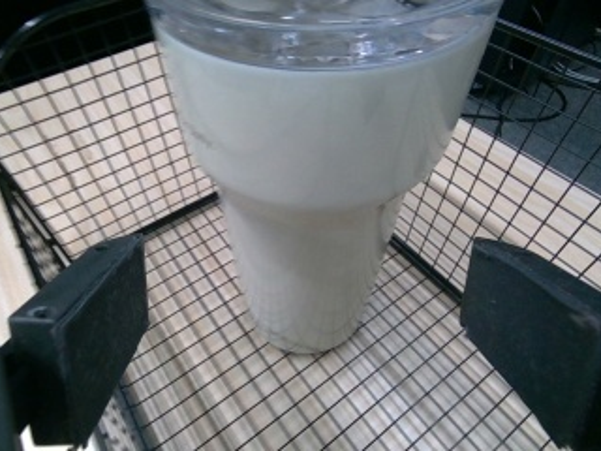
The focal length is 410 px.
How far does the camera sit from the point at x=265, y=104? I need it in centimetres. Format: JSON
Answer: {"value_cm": 10.0}
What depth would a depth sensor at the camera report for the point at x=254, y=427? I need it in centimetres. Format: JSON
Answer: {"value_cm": 22.2}
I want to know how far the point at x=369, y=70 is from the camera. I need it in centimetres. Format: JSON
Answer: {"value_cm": 9.4}
